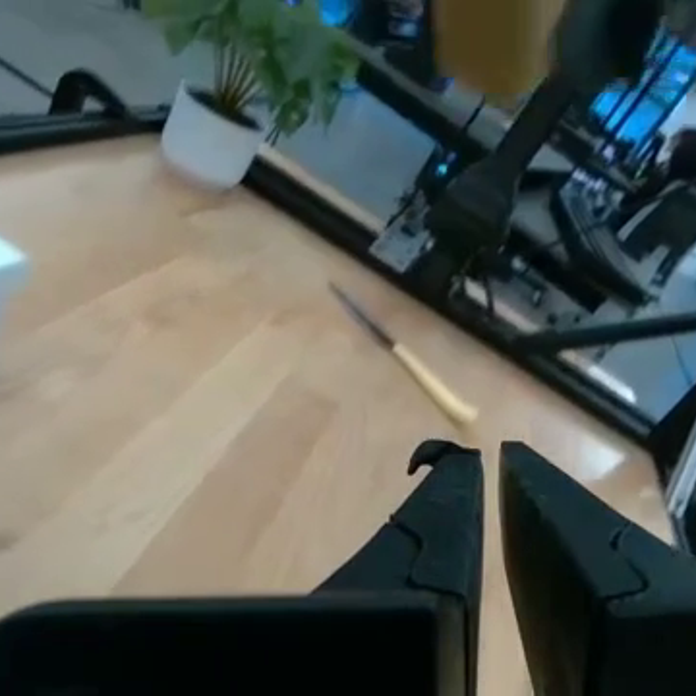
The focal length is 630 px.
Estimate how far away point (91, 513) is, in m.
0.32
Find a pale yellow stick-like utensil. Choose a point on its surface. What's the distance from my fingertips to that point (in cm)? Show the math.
Where the fingertips would meet: pixel (486, 463), depth: about 11.0 cm
Pale yellow stick-like utensil: pixel (459, 412), depth: about 58.9 cm
Ahead = object depth - fingertip depth = 58.9 - 11.0 = 47.9 cm
Right of the fingertips: about 1.9 cm
Down from the fingertips: about 3.6 cm
Total distance = sqrt(ahead^2 + right^2 + down^2) = sqrt(47.9^2 + 1.9^2 + 3.6^2) = 48.1 cm
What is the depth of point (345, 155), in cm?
346.4
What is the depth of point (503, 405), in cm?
67.6
